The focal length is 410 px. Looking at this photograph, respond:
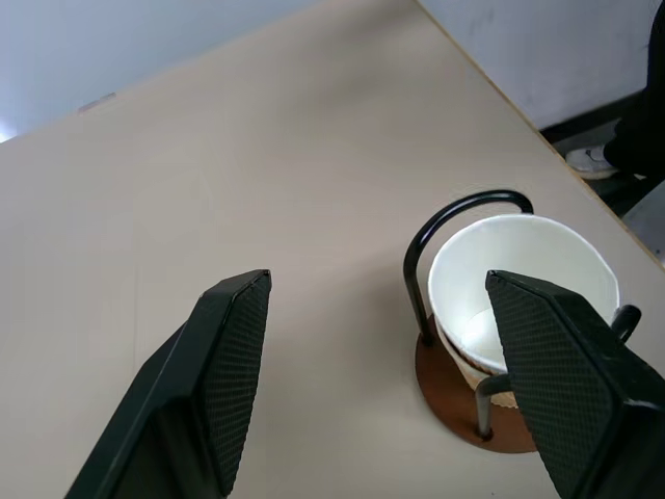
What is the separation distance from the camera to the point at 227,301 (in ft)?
0.247

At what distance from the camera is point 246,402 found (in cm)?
8.0

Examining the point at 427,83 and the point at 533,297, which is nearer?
the point at 533,297

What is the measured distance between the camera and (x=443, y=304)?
0.670 ft

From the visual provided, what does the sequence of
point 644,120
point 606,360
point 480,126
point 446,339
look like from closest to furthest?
point 606,360, point 446,339, point 480,126, point 644,120

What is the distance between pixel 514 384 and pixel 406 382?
0.185 m

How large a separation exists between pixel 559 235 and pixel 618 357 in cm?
13.9

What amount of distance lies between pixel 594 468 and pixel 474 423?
0.190 meters

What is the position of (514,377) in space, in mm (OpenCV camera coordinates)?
(41, 29, 92)

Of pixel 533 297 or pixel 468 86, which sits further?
pixel 468 86

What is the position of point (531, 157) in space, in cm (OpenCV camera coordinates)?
(16.0, -7.6, 32.8)

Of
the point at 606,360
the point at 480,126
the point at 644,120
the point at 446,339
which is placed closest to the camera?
the point at 606,360

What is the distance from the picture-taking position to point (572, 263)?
0.609 ft

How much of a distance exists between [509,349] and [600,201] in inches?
10.10

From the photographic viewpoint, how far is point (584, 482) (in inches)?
2.61

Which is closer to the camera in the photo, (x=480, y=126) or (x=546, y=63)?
(x=480, y=126)

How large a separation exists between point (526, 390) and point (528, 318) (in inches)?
0.61

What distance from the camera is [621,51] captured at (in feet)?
3.005

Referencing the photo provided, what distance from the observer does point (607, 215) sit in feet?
0.939

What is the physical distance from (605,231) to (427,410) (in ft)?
0.572

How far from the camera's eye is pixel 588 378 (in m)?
0.064

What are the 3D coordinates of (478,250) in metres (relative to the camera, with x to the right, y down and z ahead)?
(0.075, 0.000, 0.210)

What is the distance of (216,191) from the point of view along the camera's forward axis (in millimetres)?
414
